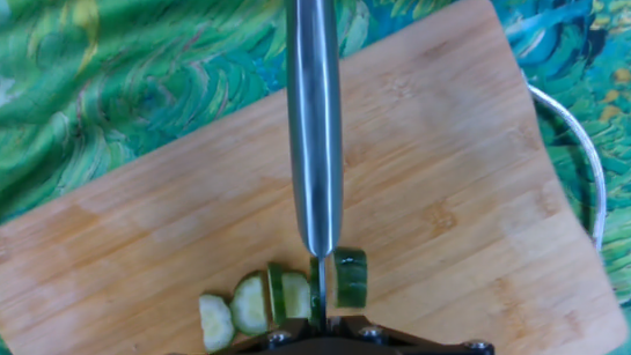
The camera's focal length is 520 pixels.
> The wooden board seen at x=441, y=182 from point x=444, y=26, distance? No need to be exact.
About 9 centimetres
> How far does the camera sit from the wooden board seen at x=441, y=182? No need to be exact.
About 31 centimetres
> Find the distance between point x=83, y=182 and the camera. No need to be exact.
About 31 centimetres
> How much distance separates the camera from point x=14, y=207? No need to be exact.
About 31 centimetres
